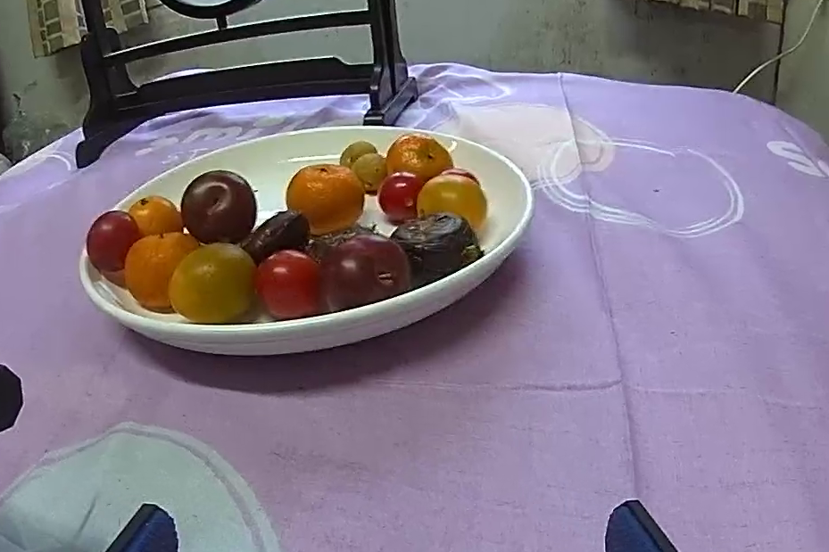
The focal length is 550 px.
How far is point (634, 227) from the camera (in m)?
0.294
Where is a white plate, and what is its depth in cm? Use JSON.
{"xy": [268, 160], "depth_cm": 38.5}
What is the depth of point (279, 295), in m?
0.235
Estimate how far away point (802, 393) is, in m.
0.191
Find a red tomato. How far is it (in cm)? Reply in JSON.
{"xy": [288, 281], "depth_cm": 23.4}
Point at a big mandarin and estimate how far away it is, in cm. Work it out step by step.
Pixel: (327, 192)
Endpoints: (288, 207), (363, 188)
Apparent size = sqrt((363 - 288)^2 + (207 - 188)^2) = 77 px
Actual size: about 4.3 cm
Depth = focal length * actual size / apparent size = 550 * 4.3 / 77 = 30.7 cm
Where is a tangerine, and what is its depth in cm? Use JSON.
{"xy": [154, 257], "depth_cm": 24.9}
